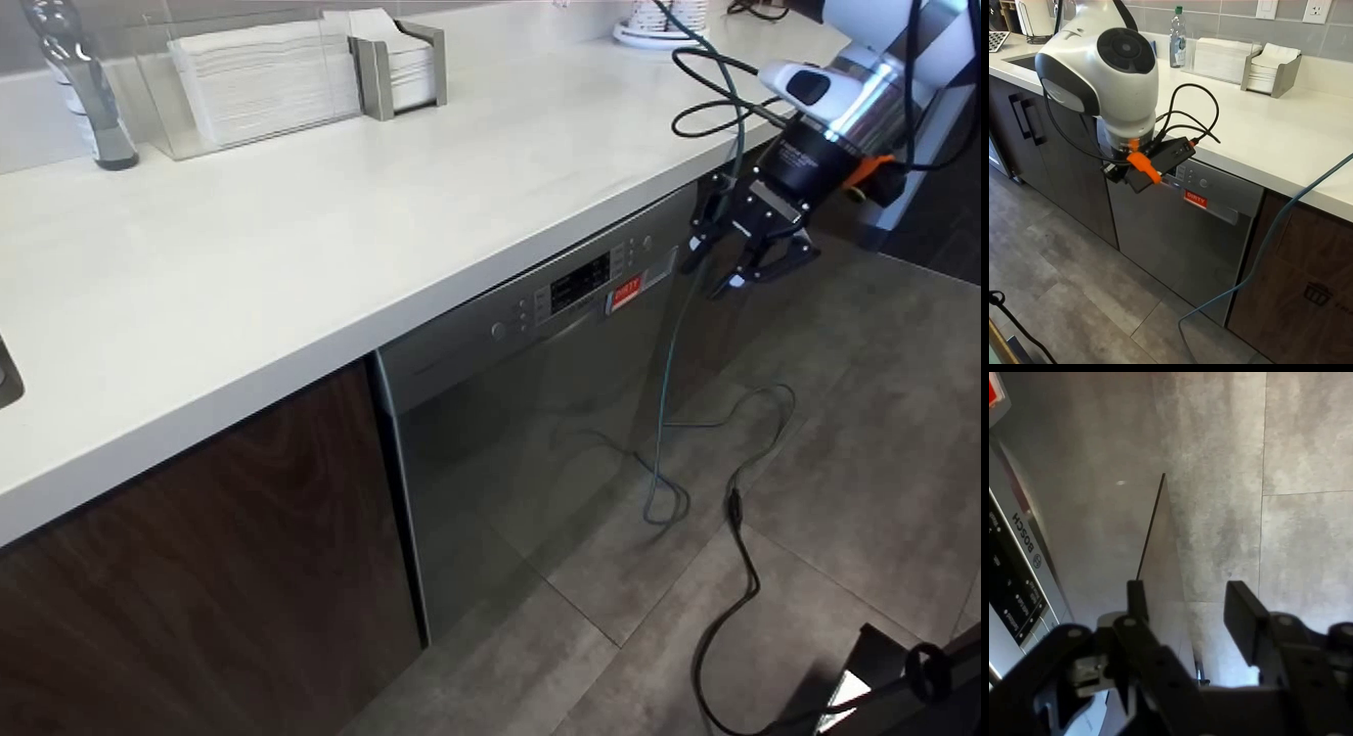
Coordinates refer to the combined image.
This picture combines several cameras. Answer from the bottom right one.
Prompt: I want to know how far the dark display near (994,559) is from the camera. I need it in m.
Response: 0.23

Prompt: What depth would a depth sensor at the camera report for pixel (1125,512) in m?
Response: 1.04

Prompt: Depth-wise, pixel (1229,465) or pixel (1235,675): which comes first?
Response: pixel (1229,465)

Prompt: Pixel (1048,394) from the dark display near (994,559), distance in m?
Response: 0.71

